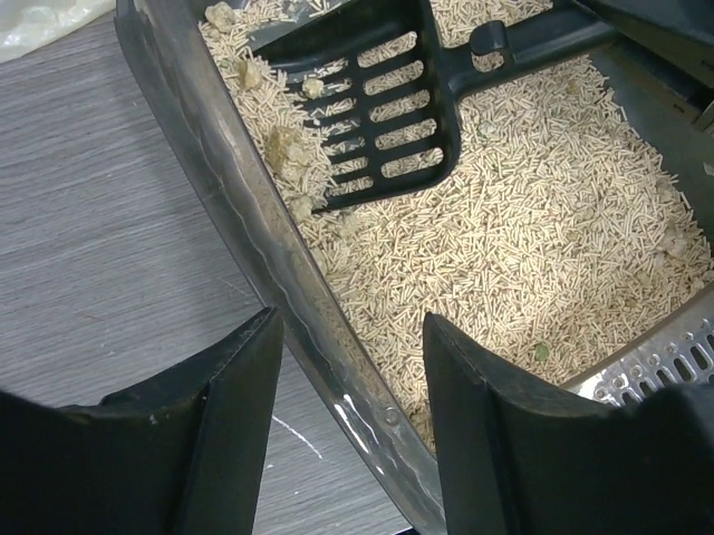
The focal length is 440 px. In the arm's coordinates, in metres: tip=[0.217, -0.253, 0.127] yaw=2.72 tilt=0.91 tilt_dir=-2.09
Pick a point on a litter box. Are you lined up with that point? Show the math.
Litter box: at (167, 55)
Where the gripper would land, going straight down: (343, 313)
Gap right in the image ~ -0.065 m
Gap up in the image ~ 0.092 m
Image right, in the arm's axes = (cos(yaw), sin(yaw)) = (cos(2.72), sin(2.72)) = (-0.912, 0.409)
Image up, in the arm's axes = (-sin(yaw), cos(yaw)) = (-0.409, -0.912)
Move = gap right * image right + gap up * image up = -0.065 * (-0.912, 0.409) + 0.092 * (-0.409, -0.912) = (0.022, -0.110) m
New position = tip + move = (0.217, -0.253) + (0.022, -0.110) = (0.239, -0.363) m
Length of the move = sqrt(0.022**2 + (-0.110)**2) = 0.112 m
Lined up (within 0.02 m)? 0.112 >= 0.02, so no
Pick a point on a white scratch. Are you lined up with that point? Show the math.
White scratch: at (308, 446)
Where the gripper would land, going straight down: (343, 313)
Gap right in the image ~ -0.009 m
Gap up in the image ~ -0.086 m
Image right, in the arm's axes = (cos(yaw), sin(yaw)) = (cos(2.72), sin(2.72)) = (-0.912, 0.409)
Image up, in the arm's axes = (-sin(yaw), cos(yaw)) = (-0.409, -0.912)
Move = gap right * image right + gap up * image up = -0.009 * (-0.912, 0.409) + (-0.086) * (-0.409, -0.912) = (0.043, 0.075) m
New position = tip + move = (0.217, -0.253) + (0.043, 0.075) = (0.260, -0.178) m
Length of the move = sqrt(0.043**2 + 0.075**2) = 0.086 m
Lined up (within 0.02 m)? 0.086 >= 0.02, so no
